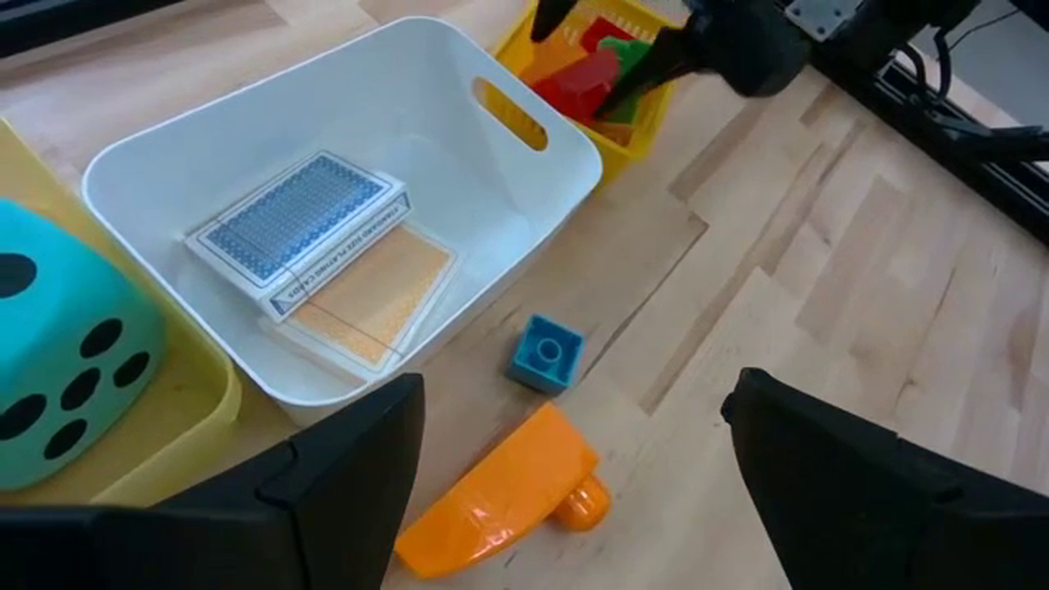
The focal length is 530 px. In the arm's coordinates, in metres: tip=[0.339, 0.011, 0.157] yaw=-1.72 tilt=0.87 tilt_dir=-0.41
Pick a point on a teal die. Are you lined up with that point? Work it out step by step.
Teal die: pixel (66, 363)
Spot straight below the gripper: (462, 489)
Offset right in the image ~ -0.145 m
Offset up in the image ~ 0.032 m
Image right, in the arm's axes = (cos(yaw), sin(yaw)) = (cos(-1.72), sin(-1.72)) = (-0.149, -0.989)
Image up, in the arm's axes = (-sin(yaw), cos(yaw)) = (0.989, -0.149)
Move = offset right * image right + offset up * image up = -0.145 * (-0.149, -0.989) + 0.032 * (0.989, -0.149) = (0.053, 0.139) m
Goal = tip + move = (0.339, 0.011) + (0.053, 0.139) = (0.392, 0.150) m
Length of the move = sqrt(0.053**2 + 0.139**2) = 0.149 m
Lined up (within 0.02 m)? 0.149 >= 0.02, so no
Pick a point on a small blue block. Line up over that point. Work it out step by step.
Small blue block: pixel (546, 351)
Spot straight below the gripper: (462, 489)
Offset right in the image ~ 0.044 m
Offset up in the image ~ 0.074 m
Image right, in the arm's axes = (cos(yaw), sin(yaw)) = (cos(-1.72), sin(-1.72)) = (-0.149, -0.989)
Image up, in the arm's axes = (-sin(yaw), cos(yaw)) = (0.989, -0.149)
Move = offset right * image right + offset up * image up = 0.044 * (-0.149, -0.989) + 0.074 * (0.989, -0.149) = (0.067, -0.055) m
Goal = tip + move = (0.339, 0.011) + (0.067, -0.055) = (0.406, -0.044) m
Length of the move = sqrt(0.067**2 + (-0.055)**2) = 0.087 m
Lined up to begin with (within 0.02 m)? 0.087 >= 0.02, so no
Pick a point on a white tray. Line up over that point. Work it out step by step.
White tray: pixel (525, 123)
Spot straight below the gripper: (462, 489)
Offset right in the image ~ 0.023 m
Offset up in the image ~ 0.204 m
Image right, in the arm's axes = (cos(yaw), sin(yaw)) = (cos(-1.72), sin(-1.72)) = (-0.149, -0.989)
Image up, in the arm's axes = (-sin(yaw), cos(yaw)) = (0.989, -0.149)
Move = offset right * image right + offset up * image up = 0.023 * (-0.149, -0.989) + 0.204 * (0.989, -0.149) = (0.198, -0.053) m
Goal = tip + move = (0.339, 0.011) + (0.198, -0.053) = (0.537, -0.042) m
Length of the move = sqrt(0.198**2 + (-0.053)**2) = 0.205 m
Lined up to begin with (within 0.02 m)? 0.205 >= 0.02, so no
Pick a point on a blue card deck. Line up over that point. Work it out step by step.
Blue card deck: pixel (300, 226)
Spot straight below the gripper: (462, 489)
Offset right in the image ~ -0.087 m
Offset up in the image ~ 0.115 m
Image right, in the arm's axes = (cos(yaw), sin(yaw)) = (cos(-1.72), sin(-1.72)) = (-0.149, -0.989)
Image up, in the arm's axes = (-sin(yaw), cos(yaw)) = (0.989, -0.149)
Move = offset right * image right + offset up * image up = -0.087 * (-0.149, -0.989) + 0.115 * (0.989, -0.149) = (0.127, 0.069) m
Goal = tip + move = (0.339, 0.011) + (0.127, 0.069) = (0.466, 0.080) m
Length of the move = sqrt(0.127**2 + 0.069**2) = 0.145 m
Lined up to begin with (within 0.02 m)? 0.145 >= 0.02, so no
